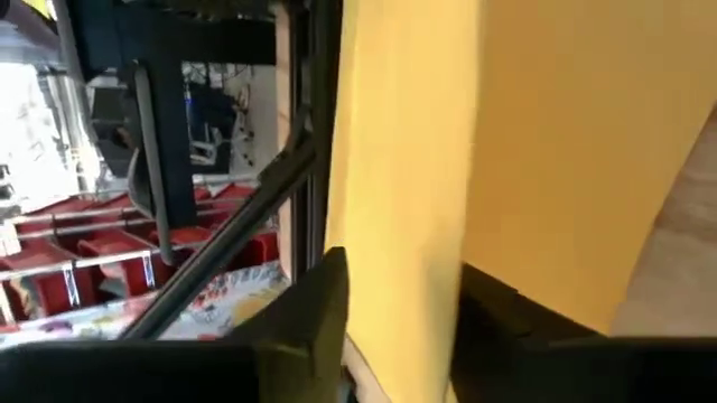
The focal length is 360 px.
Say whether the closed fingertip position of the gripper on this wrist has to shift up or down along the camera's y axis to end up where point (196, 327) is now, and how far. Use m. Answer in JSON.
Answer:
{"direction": "down", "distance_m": 0.637}

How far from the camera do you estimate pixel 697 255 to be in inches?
3.86

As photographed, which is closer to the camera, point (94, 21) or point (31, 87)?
point (94, 21)

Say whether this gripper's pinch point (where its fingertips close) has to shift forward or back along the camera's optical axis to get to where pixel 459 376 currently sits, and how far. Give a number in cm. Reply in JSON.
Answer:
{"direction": "back", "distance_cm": 2.8}

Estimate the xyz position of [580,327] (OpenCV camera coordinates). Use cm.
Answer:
(3.8, 2.1, 6.3)

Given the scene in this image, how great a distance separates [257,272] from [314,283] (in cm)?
204.7

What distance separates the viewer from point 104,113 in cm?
313.5

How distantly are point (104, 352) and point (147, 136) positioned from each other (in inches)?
26.33

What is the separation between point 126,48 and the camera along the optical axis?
551 mm

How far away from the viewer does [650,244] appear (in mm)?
108

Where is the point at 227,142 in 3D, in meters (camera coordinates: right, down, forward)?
(-1.250, -0.586, 3.502)

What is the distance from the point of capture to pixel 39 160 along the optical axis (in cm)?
294.9

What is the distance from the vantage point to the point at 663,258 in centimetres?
10.5

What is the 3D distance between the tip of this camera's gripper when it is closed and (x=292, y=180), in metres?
0.202

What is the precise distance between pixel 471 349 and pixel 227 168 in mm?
3689

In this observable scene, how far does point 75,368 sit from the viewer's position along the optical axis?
0.114 ft

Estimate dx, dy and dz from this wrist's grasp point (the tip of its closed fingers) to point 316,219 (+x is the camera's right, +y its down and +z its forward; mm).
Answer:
(-48, -4, 215)

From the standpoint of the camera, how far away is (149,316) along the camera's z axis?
30.0 cm

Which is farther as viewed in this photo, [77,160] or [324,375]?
[77,160]

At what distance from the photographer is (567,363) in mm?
47

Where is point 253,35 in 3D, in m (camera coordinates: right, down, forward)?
(-0.179, -0.287, 0.620)

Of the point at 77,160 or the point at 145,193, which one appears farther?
the point at 77,160

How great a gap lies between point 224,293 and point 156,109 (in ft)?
5.076

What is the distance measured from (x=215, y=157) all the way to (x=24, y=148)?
1442mm

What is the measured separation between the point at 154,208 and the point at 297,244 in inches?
15.63

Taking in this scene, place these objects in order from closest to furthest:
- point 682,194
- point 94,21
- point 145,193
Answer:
point 682,194 → point 94,21 → point 145,193

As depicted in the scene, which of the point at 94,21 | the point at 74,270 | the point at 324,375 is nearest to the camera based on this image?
the point at 324,375
